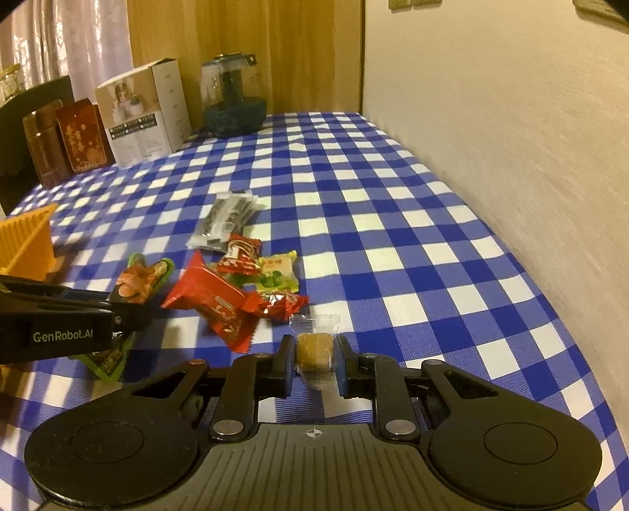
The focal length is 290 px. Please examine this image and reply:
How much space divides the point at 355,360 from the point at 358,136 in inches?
18.46

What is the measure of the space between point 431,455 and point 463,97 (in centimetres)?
36.1

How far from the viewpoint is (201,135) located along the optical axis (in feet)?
1.783

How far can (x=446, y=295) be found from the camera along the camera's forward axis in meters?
0.214

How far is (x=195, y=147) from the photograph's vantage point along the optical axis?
47.4 centimetres

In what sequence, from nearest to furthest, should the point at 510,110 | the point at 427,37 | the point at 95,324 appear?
the point at 95,324
the point at 510,110
the point at 427,37

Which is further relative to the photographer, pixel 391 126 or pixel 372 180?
pixel 391 126

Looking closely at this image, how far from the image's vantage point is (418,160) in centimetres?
39.0

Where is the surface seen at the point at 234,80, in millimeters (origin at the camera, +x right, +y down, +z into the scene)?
(-142, -342, 429)

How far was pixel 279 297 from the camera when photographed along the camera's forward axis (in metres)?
0.197

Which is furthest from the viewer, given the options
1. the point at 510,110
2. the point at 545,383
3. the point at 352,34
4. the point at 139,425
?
the point at 352,34

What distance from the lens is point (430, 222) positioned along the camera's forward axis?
28.4cm

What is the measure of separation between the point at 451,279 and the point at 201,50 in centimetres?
63.1

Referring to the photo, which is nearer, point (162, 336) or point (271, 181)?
point (162, 336)

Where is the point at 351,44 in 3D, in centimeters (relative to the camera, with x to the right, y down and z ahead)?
(8.3, -50.0, 49.7)

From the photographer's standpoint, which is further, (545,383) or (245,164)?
(245,164)

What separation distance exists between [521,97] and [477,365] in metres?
0.237

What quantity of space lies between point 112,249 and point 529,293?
1.393 ft

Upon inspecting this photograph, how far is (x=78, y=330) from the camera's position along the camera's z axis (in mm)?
89

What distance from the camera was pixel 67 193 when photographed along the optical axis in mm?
415

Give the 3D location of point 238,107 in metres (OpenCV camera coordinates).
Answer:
(-0.138, -0.303, 0.467)

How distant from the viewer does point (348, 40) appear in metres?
0.490

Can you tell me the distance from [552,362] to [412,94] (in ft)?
1.359
